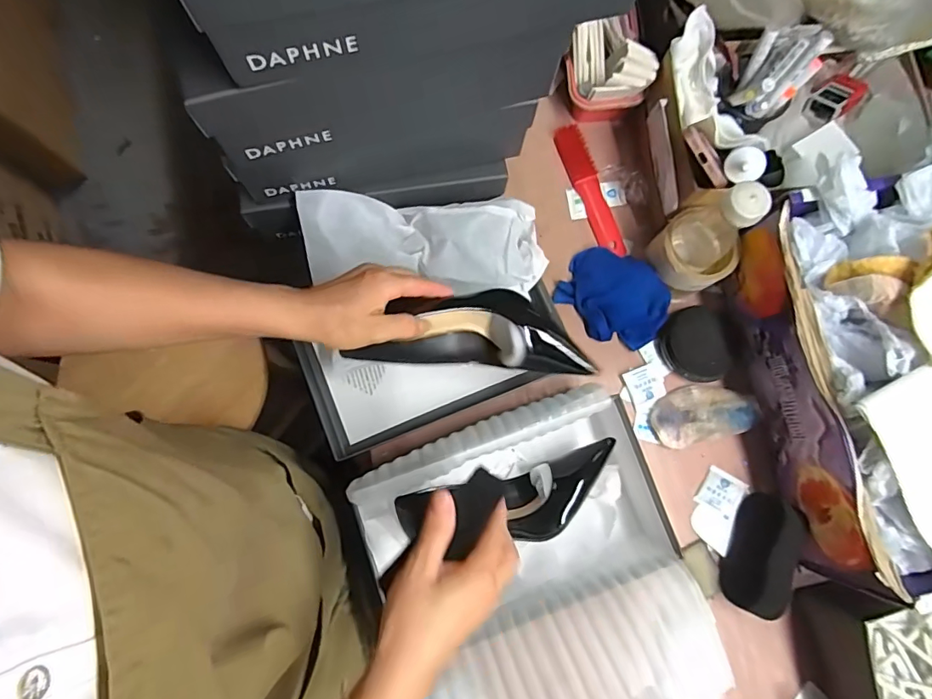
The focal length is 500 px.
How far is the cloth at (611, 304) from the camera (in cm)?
62.0
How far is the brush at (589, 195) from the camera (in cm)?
66.2
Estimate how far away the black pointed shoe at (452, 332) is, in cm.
48.8
